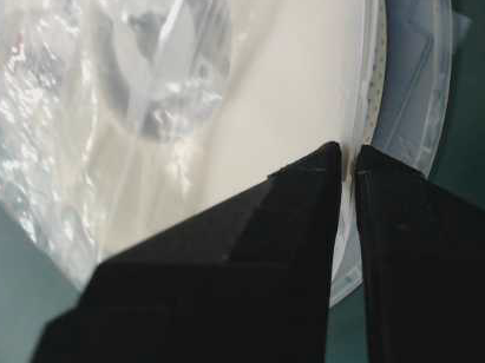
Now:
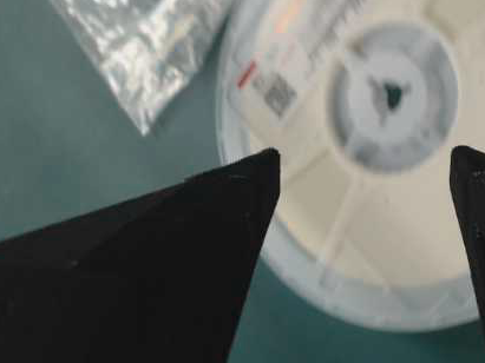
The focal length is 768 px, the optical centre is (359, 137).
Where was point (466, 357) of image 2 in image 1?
out of view
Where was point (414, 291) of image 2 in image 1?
out of view
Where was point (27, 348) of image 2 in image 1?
on the gripper
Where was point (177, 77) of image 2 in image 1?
hidden
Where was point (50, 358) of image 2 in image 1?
on the gripper
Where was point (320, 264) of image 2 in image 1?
out of view
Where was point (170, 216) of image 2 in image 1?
on the gripper
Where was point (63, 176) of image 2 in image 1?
out of view
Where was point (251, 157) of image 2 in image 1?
on the gripper
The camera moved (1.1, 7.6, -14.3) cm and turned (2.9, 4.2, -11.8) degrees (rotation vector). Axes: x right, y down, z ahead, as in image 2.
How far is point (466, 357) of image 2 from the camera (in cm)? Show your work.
In image 1: out of view, so can't triangulate
Depth ≈ 28.5 cm
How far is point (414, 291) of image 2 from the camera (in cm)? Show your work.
In image 1: out of view, so can't triangulate
Depth ≈ 28.8 cm
